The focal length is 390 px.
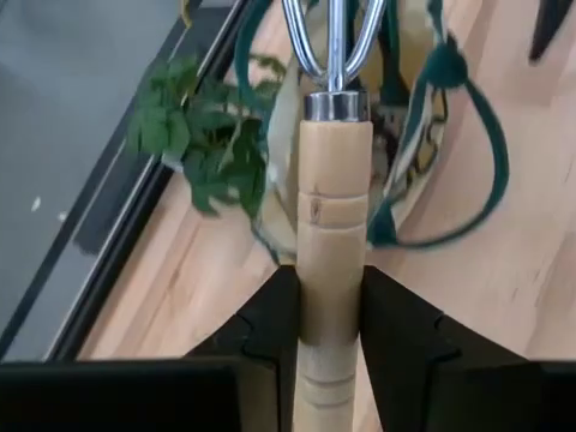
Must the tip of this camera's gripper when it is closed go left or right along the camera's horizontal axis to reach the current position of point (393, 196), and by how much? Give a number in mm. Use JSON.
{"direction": "right", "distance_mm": 54}

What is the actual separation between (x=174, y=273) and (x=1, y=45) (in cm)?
236.9

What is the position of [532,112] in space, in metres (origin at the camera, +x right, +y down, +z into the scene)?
(0.226, -0.096, 0.355)

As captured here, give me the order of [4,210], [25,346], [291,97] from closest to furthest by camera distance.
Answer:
[291,97], [25,346], [4,210]

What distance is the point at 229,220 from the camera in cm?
41.6

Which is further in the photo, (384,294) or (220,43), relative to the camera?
(220,43)

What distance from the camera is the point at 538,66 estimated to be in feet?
1.198

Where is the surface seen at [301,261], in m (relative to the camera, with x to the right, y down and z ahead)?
(0.003, 0.011, 0.096)

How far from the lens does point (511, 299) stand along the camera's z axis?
31.6cm

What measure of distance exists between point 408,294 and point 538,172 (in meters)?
0.325

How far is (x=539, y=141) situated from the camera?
1.134ft

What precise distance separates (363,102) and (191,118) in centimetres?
26.6

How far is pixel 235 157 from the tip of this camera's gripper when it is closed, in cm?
22.6

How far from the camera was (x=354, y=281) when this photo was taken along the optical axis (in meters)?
0.094

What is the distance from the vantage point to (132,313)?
16.45 inches

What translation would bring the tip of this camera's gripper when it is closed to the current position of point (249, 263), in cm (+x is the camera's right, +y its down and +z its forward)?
(-5.1, 2.8, 28.6)

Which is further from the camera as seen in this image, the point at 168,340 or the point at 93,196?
the point at 93,196

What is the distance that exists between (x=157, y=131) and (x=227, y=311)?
0.607 ft

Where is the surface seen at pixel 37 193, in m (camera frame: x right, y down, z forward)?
(-1.083, -0.096, 1.688)

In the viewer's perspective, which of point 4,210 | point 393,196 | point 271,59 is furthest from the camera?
point 4,210

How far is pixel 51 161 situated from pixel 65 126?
17.2 centimetres

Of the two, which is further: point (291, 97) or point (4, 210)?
point (4, 210)

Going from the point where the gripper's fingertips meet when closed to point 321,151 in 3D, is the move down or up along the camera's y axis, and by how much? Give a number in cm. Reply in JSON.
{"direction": "up", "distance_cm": 3.4}

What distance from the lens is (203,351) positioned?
6.3 cm

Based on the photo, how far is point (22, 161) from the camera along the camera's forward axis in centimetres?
177.5

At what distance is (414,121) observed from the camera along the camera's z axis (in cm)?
23.1

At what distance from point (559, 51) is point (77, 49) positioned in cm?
209.6
